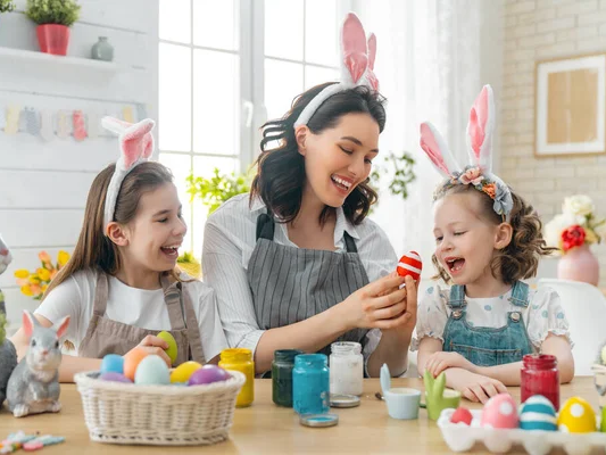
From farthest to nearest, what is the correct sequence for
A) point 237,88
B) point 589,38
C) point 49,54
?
point 589,38 > point 237,88 > point 49,54

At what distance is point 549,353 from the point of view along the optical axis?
188cm

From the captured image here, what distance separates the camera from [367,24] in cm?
477

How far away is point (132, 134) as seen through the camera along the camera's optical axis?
1.86 meters

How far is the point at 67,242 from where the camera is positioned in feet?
11.2

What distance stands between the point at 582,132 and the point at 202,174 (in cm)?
265

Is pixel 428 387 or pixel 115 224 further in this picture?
pixel 115 224

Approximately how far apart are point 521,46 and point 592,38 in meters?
0.53

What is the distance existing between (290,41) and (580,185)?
7.25 ft

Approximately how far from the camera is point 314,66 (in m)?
4.72

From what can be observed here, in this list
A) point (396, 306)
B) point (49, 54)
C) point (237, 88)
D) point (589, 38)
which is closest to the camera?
point (396, 306)

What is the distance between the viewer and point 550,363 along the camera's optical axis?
1.42 m

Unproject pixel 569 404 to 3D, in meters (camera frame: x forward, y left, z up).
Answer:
(1.26, -0.43, -0.28)

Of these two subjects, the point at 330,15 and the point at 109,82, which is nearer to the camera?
the point at 109,82

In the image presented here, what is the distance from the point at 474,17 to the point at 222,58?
1944mm

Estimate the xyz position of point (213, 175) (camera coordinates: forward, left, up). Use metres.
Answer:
(4.17, 0.48, 0.28)

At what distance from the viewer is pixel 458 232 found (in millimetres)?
2064

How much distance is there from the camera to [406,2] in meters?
4.85

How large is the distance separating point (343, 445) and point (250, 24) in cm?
346

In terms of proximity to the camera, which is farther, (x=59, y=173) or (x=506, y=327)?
(x=59, y=173)

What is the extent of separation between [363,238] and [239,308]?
0.45 metres

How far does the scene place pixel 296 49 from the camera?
4613mm

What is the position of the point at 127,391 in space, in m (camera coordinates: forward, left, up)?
(1.23, 0.28, -0.26)
